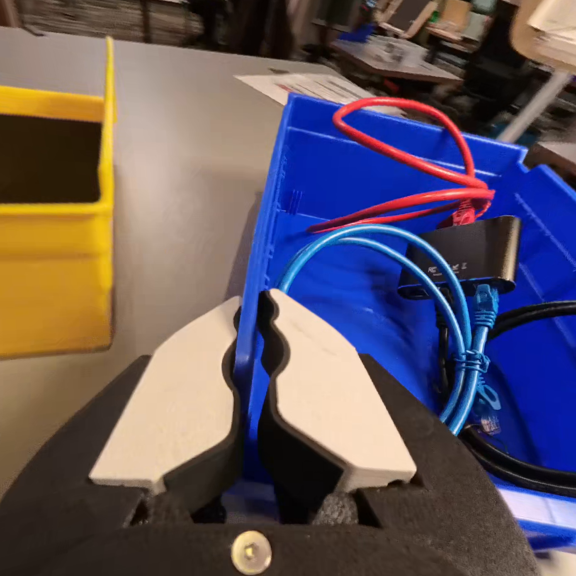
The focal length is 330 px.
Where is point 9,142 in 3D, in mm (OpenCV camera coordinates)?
(-195, -101, 228)

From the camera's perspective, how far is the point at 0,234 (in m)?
0.124

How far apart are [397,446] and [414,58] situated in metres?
2.901

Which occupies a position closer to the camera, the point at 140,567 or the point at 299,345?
the point at 140,567

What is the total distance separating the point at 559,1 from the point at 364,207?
35.4 cm

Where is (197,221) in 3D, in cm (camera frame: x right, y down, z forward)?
(-8.7, -6.1, 31.5)

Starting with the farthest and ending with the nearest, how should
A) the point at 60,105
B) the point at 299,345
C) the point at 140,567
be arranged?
the point at 60,105
the point at 299,345
the point at 140,567

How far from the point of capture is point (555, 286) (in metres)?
0.245

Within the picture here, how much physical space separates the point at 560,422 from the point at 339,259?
18.7cm

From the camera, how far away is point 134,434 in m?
0.066

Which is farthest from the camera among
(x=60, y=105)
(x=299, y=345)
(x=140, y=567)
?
(x=60, y=105)

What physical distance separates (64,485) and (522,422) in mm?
262

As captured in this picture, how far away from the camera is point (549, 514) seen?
4.74 inches

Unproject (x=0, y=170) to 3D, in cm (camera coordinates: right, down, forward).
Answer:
(-21.5, -8.7, 24.1)

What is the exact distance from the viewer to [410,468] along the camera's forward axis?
0.211ft

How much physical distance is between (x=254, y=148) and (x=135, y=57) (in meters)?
0.374

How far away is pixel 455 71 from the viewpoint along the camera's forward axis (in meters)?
4.179

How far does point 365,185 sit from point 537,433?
239 mm

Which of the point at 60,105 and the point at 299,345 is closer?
the point at 299,345

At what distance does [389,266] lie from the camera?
0.318 metres

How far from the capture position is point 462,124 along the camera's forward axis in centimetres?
407.0

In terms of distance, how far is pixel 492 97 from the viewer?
3.594 meters
